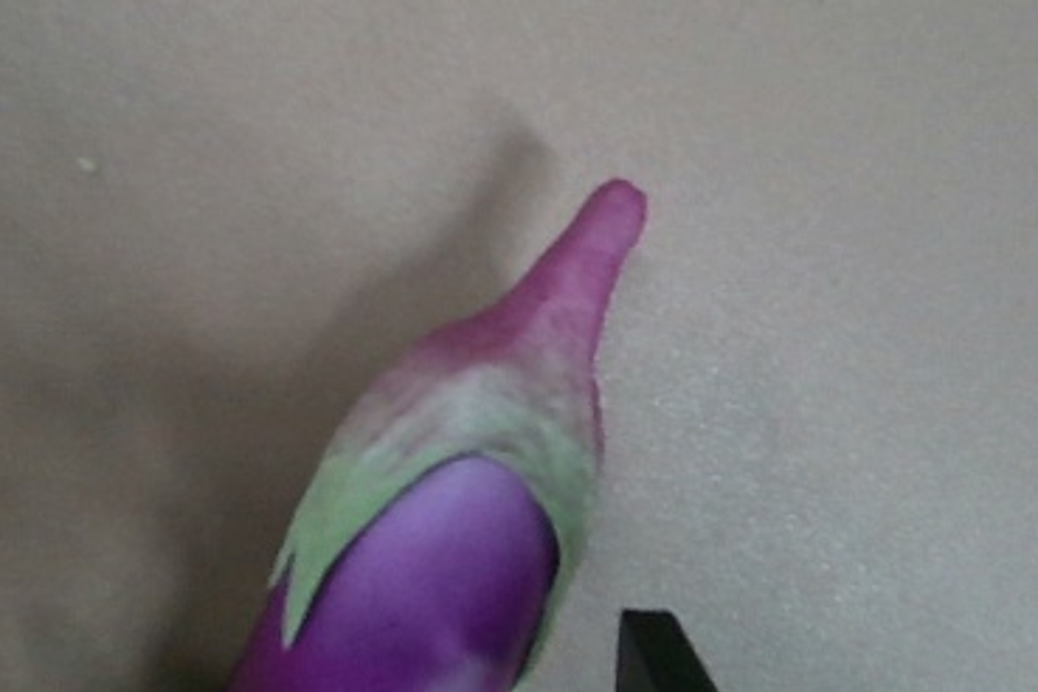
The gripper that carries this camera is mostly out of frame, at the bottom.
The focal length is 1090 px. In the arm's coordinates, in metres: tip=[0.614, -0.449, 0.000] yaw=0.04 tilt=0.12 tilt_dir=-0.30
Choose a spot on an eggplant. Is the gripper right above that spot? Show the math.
Eggplant: pixel (398, 659)
Spot straight below the gripper: (297, 671)
Offset right in the image ≈ 0.011 m
Offset up in the image ≈ 0.020 m
Image right, in the arm's axes = (cos(yaw), sin(yaw)) = (cos(0.04), sin(0.04)) = (0.999, 0.040)
Image up, in the arm's axes = (-sin(yaw), cos(yaw)) = (-0.040, 0.999)
Move = offset right × image right + offset up × image up = 0.011 × (0.999, 0.040) + 0.020 × (-0.040, 0.999) = (0.010, 0.020) m
Target = tip + move = (0.614, -0.449) + (0.010, 0.020) = (0.624, -0.429) m
Distance to move = √(0.010² + 0.020²) = 0.022 m
Lined up (within 0.02 m)? 0.022 ≥ 0.02, so no
